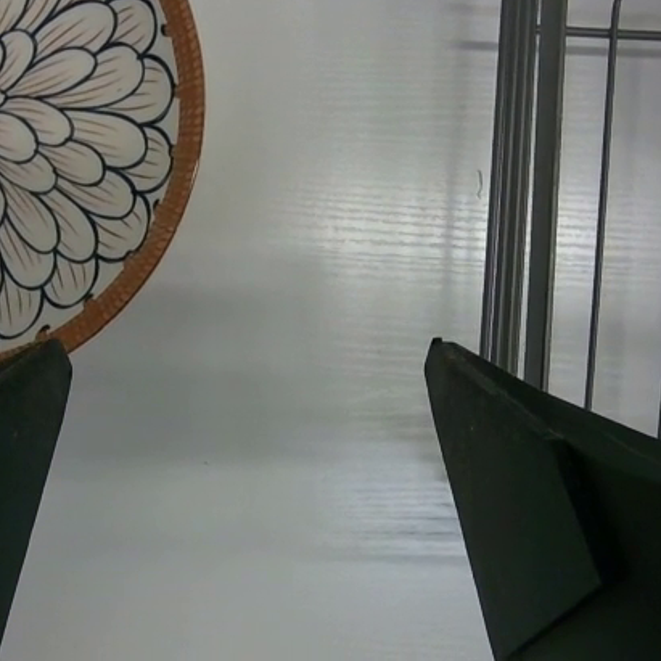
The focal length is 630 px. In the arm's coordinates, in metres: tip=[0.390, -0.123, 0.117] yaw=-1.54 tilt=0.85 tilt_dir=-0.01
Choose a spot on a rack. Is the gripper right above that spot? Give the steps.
Rack: at (536, 29)
Where the gripper would land: (244, 316)
Offset right in the image ≈ 0.114 m
Offset up in the image ≈ 0.112 m
Image right, in the arm's axes = (cos(yaw), sin(yaw)) = (cos(-1.54), sin(-1.54)) = (0.031, -1.000)
Image up, in the arm's axes = (-sin(yaw), cos(yaw)) = (1.000, 0.031)
Move = offset right × image right + offset up × image up = 0.114 × (0.031, -1.000) + 0.112 × (1.000, 0.031) = (0.116, -0.111) m
Goal = tip + move = (0.390, -0.123) + (0.116, -0.111) = (0.506, -0.234) m
Distance to move = √(0.116² + (-0.111)²) = 0.161 m
Lined up (within 0.02 m)? 0.161 ≥ 0.02, so no
